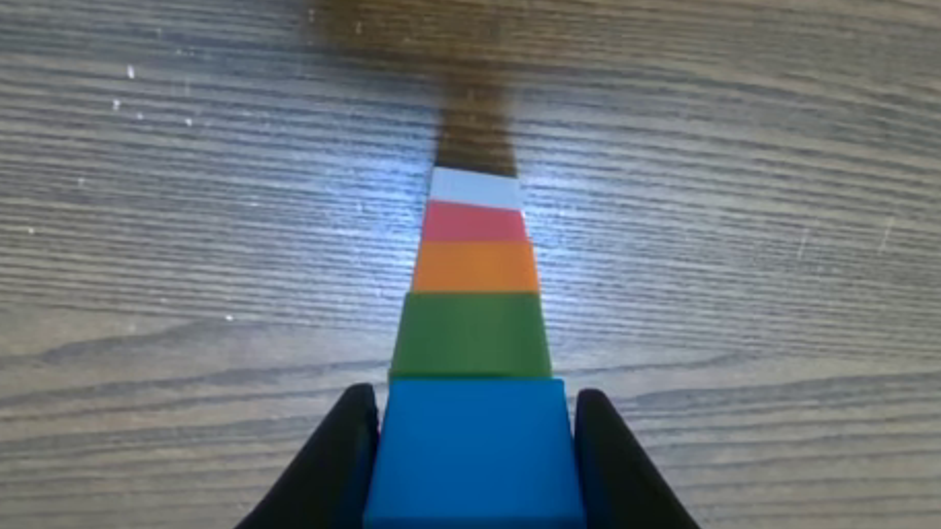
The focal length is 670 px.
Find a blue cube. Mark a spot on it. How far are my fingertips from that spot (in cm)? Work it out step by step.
Where the fingertips would meet: at (491, 419), depth ≈ 9.8 cm
Blue cube: at (476, 507), depth ≈ 7.3 cm
Forward = object depth − fingertip depth = 7.3 − 9.8 = -2.5 cm
Right of the fingertips ≈ -0.2 cm
Down from the fingertips ≈ 0.2 cm
Straight-line distance = √(forward² + right² + down²) = √((-2.5)² + (-0.2)² + 0.2²) = 2.5 cm
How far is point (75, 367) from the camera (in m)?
0.224
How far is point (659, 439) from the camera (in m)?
0.242
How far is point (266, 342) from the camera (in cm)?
22.2
